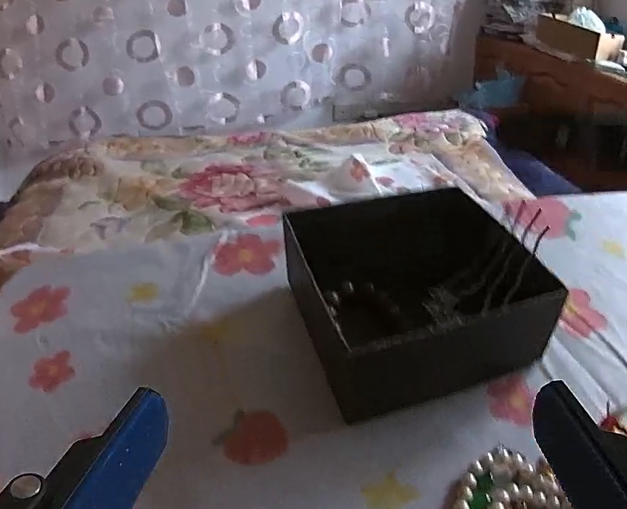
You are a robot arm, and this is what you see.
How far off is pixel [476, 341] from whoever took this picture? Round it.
I'd say 21 cm.
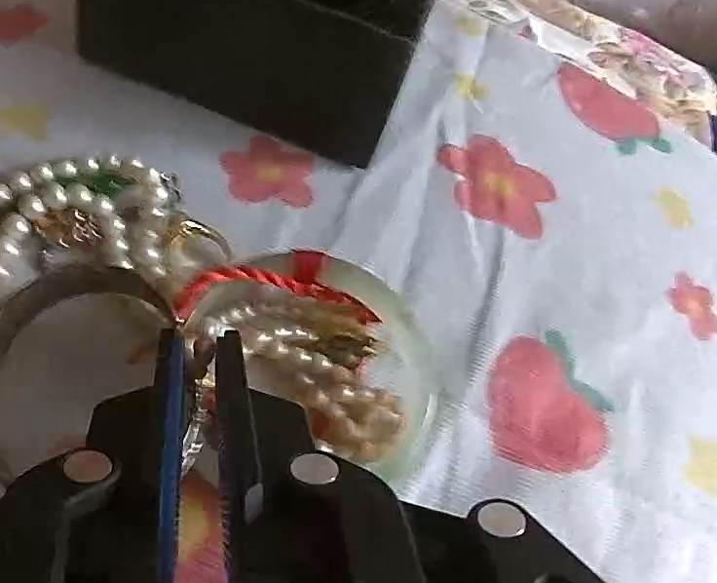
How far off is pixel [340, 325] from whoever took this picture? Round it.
I'd say 16 cm.
